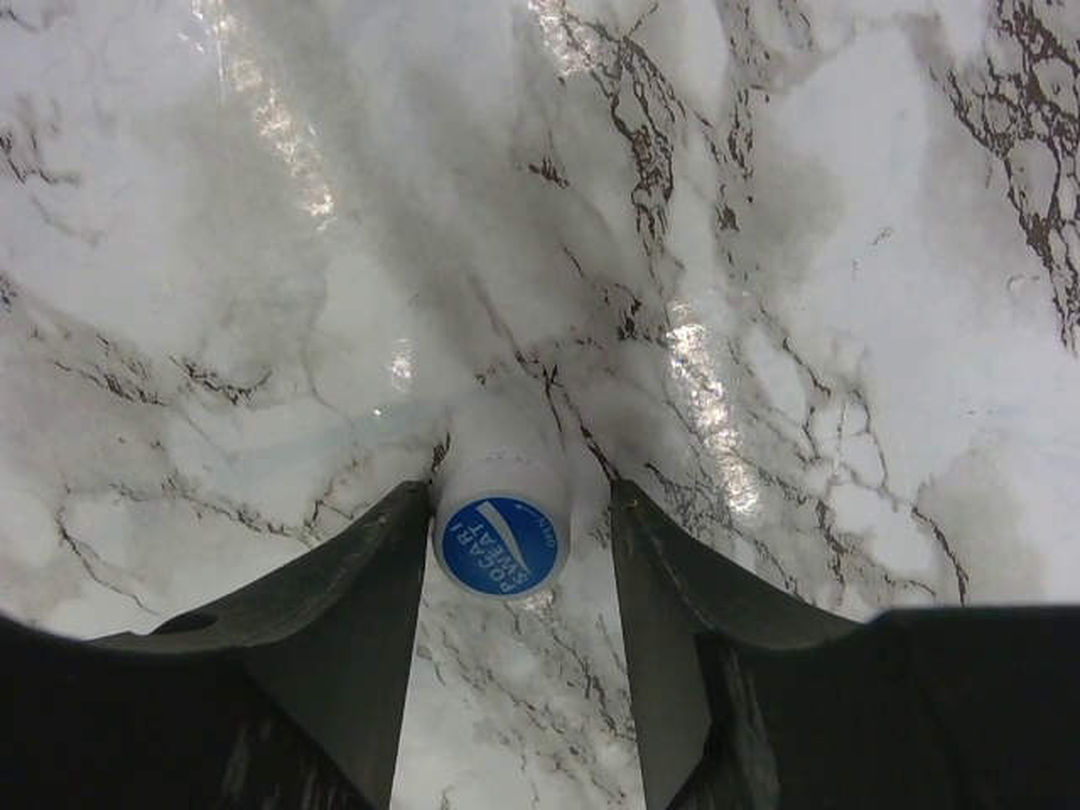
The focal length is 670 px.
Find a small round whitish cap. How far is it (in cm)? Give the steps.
Location: (500, 539)
Edge pixels: (501, 456), (501, 598)
Apparent size = 598 − 456 = 142 px
Physical size ≈ 3.0 cm
Distance = focal length × physical size ÷ apparent size = 670 × 3.0 ÷ 142 = 14.2 cm
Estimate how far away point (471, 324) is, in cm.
13.8
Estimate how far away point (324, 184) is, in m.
0.128
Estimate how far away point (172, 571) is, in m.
0.162
